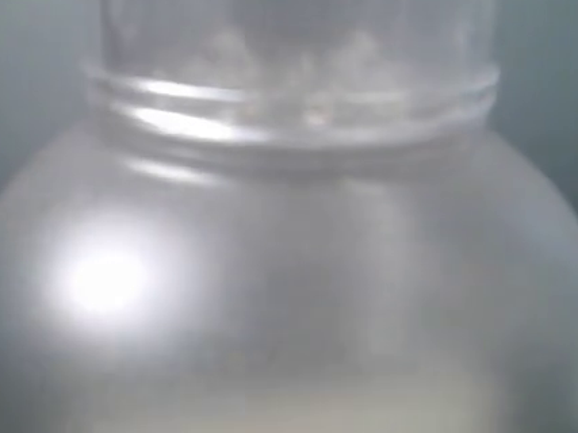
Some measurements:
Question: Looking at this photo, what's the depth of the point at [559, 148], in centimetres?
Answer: 99 centimetres or so.

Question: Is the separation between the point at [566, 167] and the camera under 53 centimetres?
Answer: No.

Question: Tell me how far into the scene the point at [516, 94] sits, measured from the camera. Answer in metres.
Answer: It's about 0.93 metres away.

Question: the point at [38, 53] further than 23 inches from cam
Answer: Yes.

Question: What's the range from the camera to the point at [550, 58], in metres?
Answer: The point at [550, 58] sits about 0.93 metres away.

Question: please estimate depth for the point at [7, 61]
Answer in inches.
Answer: About 30 inches from the camera.

